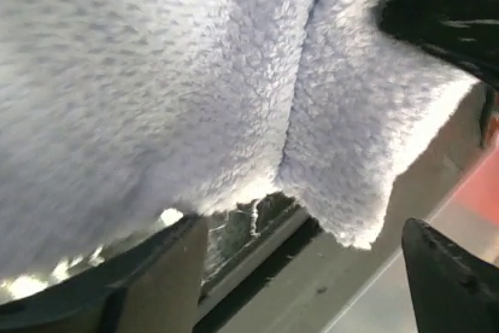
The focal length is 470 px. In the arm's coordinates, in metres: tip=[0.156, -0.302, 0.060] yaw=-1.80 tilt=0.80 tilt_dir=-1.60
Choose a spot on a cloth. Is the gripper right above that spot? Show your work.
Cloth: at (152, 40)
Where the gripper would land: (255, 188)
Offset right in the image ≈ -0.022 m
Offset up in the image ≈ 0.059 m
Image right, in the arm's axes = (cos(yaw), sin(yaw)) = (cos(-1.80), sin(-1.80)) = (-0.227, -0.974)
Image up, in the arm's axes = (-sin(yaw), cos(yaw)) = (0.974, -0.227)
Move = offset right * image right + offset up * image up = -0.022 * (-0.227, -0.974) + 0.059 * (0.974, -0.227) = (0.062, 0.008) m
Goal = tip + move = (0.156, -0.302) + (0.062, 0.008) = (0.218, -0.294) m
Distance to move = sqrt(0.062^2 + 0.008^2) = 0.063 m
Lined up (within 0.02 m)? 0.063 >= 0.02, so no
